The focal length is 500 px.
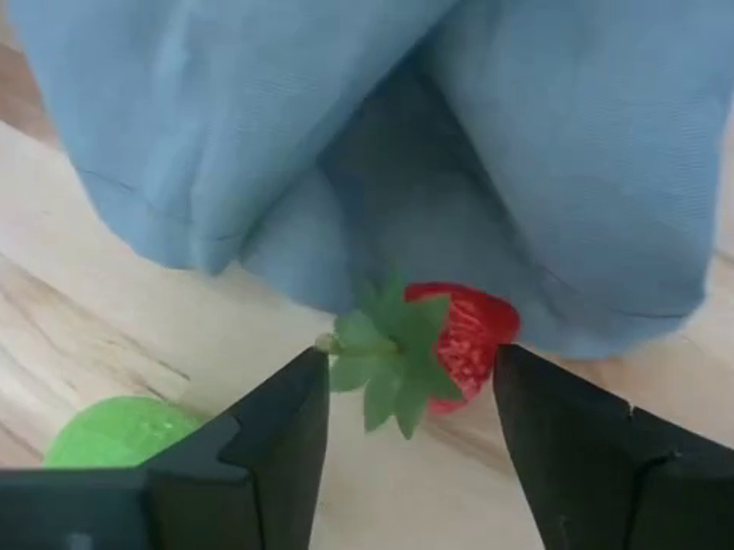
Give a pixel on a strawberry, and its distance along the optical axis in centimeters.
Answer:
(454,347), 11.4 centimeters

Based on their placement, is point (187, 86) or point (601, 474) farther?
point (187, 86)

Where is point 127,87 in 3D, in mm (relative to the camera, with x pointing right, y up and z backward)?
(-63, 49, -129)

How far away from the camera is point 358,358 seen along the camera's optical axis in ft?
0.39

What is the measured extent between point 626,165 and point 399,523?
108mm

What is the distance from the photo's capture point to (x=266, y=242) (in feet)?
0.39

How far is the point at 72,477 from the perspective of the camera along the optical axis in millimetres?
35

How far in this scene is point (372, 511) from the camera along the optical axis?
14.0 centimetres

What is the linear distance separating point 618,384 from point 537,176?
0.06m

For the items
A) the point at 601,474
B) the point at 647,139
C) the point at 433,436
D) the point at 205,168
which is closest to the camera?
the point at 601,474

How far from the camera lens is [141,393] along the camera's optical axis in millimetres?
163

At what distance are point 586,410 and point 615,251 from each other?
39 millimetres

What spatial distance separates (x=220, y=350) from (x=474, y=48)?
0.11m

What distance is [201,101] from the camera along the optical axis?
113mm

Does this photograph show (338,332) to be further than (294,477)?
Yes

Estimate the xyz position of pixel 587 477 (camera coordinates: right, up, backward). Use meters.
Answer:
(0.031, -0.028, -0.069)

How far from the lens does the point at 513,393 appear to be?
9.4 cm

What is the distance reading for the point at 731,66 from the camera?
9.5 centimetres
